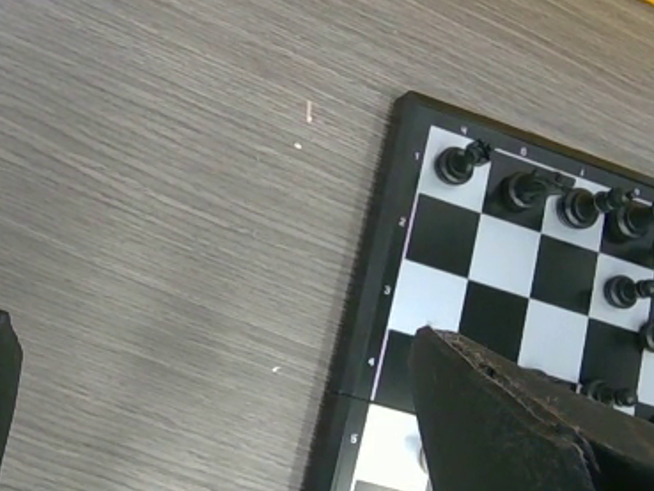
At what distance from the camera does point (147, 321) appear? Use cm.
28.4 centimetres.
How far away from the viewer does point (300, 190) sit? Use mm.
316 millimetres.
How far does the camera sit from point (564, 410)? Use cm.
10.0 centimetres.
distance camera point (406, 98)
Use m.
0.326 metres.
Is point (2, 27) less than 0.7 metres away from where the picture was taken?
Yes.
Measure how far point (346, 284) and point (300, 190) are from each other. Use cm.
4.7 centimetres.
